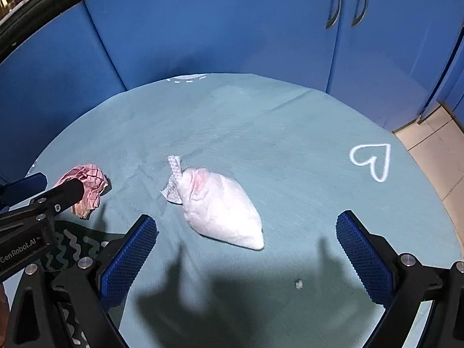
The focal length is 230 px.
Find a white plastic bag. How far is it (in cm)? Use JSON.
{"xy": [219, 209], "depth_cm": 14.7}
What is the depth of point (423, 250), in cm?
13.1
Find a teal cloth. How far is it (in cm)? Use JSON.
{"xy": [210, 308], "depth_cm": 12.9}
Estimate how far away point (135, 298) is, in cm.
13.3
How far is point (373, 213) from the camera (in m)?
0.16
